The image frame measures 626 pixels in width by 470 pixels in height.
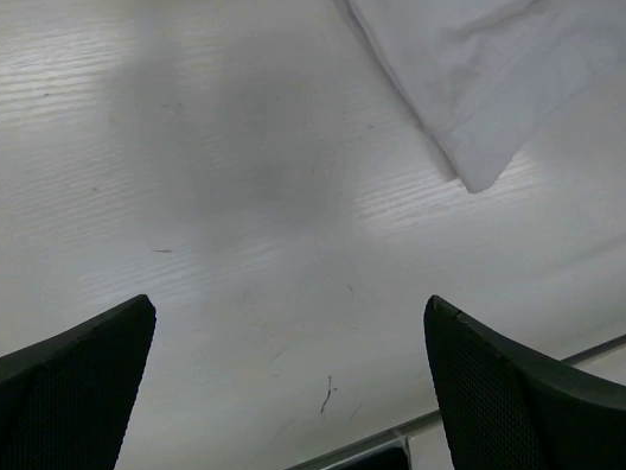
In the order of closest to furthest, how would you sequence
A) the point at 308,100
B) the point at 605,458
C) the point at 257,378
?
the point at 605,458 < the point at 308,100 < the point at 257,378

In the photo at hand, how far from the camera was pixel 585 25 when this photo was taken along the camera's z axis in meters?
0.337

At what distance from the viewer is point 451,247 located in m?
0.382

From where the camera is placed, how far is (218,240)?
32.1 centimetres

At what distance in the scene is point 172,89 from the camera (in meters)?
0.277

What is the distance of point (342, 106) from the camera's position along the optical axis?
31.2 cm

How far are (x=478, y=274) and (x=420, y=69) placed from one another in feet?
0.601

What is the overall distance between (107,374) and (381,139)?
25.9 cm

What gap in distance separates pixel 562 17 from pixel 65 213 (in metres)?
0.357

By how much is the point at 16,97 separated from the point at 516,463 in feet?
0.946

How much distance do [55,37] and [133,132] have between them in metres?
0.062

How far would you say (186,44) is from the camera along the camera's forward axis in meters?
0.270

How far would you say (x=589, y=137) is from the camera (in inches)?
15.01

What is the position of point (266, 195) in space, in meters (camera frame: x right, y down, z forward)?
(-0.032, -0.027, 0.319)

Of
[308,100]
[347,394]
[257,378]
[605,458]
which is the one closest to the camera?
[605,458]

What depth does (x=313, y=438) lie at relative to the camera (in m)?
0.418

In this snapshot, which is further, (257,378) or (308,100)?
(257,378)

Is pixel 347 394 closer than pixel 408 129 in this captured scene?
No

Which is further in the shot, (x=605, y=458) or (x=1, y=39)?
(x=1, y=39)

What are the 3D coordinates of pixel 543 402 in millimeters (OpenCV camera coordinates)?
(36, 26, 72)

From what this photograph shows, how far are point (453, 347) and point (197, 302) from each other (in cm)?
24.7

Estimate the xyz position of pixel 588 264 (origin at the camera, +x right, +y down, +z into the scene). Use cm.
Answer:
(26.1, 2.7, 44.1)

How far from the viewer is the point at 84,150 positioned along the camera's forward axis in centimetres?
27.4
